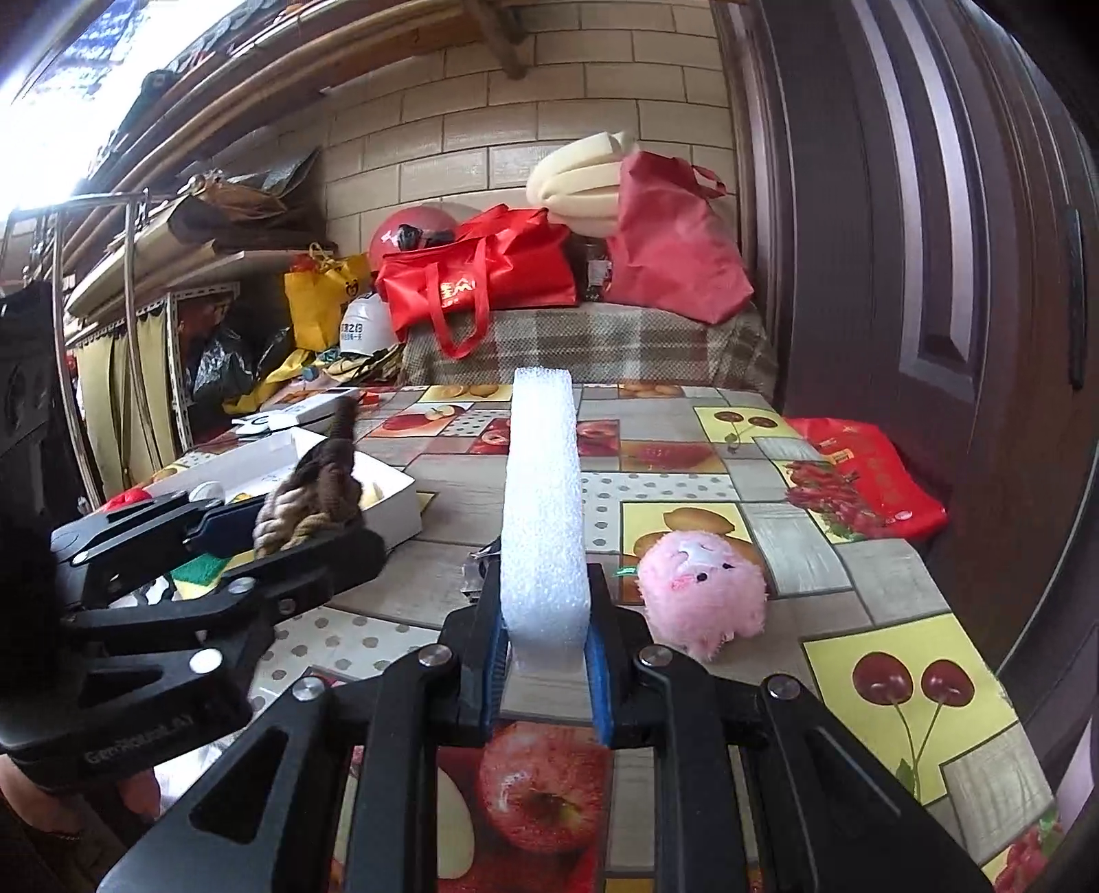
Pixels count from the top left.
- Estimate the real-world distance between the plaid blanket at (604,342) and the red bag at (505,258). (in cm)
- around 24.0 cm
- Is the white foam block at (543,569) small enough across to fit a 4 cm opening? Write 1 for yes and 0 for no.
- 1
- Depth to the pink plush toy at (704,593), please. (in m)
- around 0.183 m
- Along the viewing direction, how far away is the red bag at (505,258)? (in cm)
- around 70.8 cm
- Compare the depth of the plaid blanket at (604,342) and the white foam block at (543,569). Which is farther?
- the plaid blanket
